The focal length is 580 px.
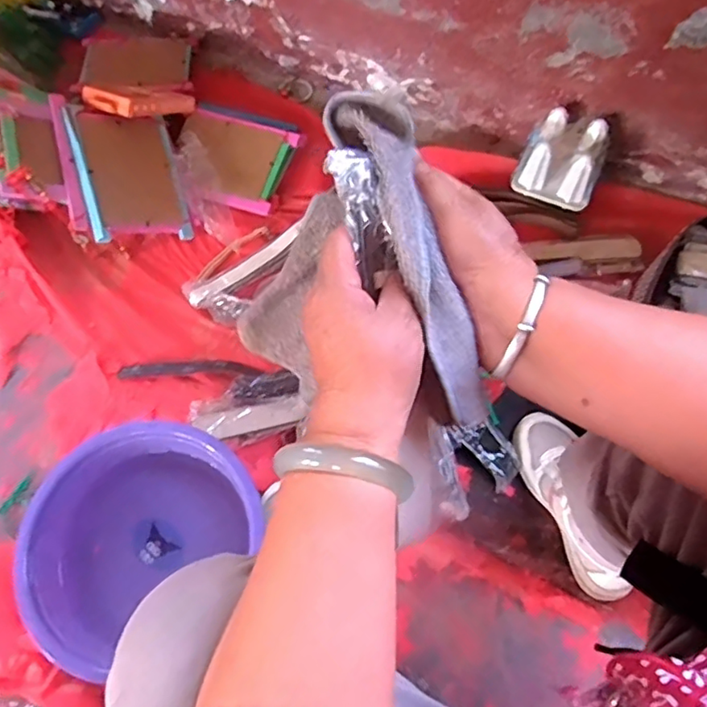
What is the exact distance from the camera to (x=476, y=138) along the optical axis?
1.05m

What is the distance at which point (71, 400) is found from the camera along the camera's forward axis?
88.1cm

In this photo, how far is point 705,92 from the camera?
0.81 meters

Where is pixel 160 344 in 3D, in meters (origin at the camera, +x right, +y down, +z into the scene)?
(-0.301, -0.014, 0.908)

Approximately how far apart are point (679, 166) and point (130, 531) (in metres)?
0.99

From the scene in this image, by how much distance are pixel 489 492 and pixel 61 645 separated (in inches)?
21.92

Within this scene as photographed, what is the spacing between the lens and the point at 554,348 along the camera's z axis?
1.018ft

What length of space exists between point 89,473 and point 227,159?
1.834 ft

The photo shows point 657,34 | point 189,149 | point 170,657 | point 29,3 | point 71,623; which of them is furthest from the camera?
point 29,3

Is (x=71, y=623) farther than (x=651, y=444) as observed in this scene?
Yes

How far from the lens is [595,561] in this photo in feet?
2.29

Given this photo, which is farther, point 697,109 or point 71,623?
point 697,109

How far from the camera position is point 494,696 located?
2.404 ft

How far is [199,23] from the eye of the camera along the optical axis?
43.99 inches

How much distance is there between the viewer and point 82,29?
1.21 metres

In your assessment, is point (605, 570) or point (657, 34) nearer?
point (605, 570)

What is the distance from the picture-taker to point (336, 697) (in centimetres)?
25.2

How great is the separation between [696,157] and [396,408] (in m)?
0.86

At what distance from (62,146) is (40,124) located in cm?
4.5

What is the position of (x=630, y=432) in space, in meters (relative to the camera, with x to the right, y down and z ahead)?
(0.150, 0.043, 0.315)

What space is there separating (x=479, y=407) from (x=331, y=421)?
9.9 cm

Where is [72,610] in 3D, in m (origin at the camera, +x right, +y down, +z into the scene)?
(-0.338, 0.310, 0.700)

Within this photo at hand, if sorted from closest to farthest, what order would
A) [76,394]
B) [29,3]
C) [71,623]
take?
1. [71,623]
2. [76,394]
3. [29,3]
